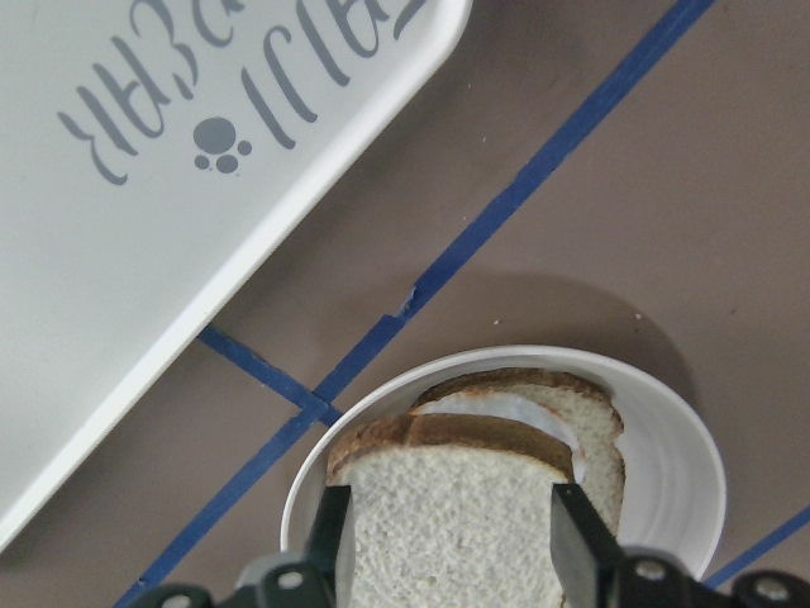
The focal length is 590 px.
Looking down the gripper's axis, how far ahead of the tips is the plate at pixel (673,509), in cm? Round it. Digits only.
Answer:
11
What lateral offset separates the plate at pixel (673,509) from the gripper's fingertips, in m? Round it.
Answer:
right 0.11
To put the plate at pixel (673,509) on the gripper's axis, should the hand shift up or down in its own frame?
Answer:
down
